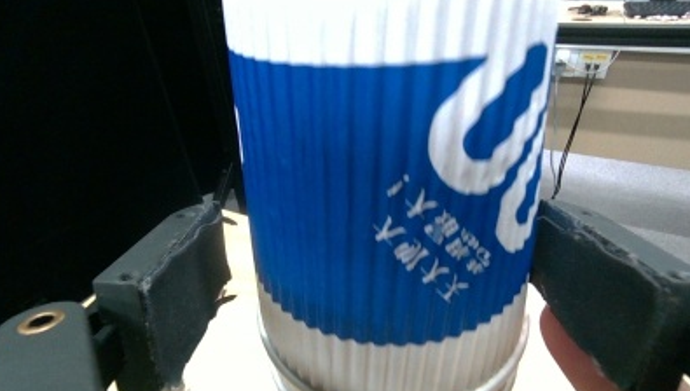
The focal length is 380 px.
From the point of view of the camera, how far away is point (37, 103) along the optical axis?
34.30 inches

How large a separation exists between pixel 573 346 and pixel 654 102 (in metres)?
1.427

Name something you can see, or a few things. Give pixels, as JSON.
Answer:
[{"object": "cup", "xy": [388, 192]}]

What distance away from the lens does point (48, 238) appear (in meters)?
0.934

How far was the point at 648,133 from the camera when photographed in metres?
1.190

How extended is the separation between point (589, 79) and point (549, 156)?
0.936ft

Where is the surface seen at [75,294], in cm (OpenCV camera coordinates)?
(-73.0, 26.8, 102.2)

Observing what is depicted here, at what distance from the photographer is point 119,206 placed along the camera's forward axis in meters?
1.076

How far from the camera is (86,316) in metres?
0.063

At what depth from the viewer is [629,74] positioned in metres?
1.140

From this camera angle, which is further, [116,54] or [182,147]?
[182,147]

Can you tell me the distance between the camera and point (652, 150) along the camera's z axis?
1207 millimetres

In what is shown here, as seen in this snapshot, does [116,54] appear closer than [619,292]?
No

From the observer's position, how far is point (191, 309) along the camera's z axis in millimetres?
78

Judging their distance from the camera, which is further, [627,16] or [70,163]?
[627,16]

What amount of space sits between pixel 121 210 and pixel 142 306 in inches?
46.56

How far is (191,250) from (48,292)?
116.8 centimetres

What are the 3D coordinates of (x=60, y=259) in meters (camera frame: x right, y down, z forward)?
(-0.730, 0.164, 0.967)
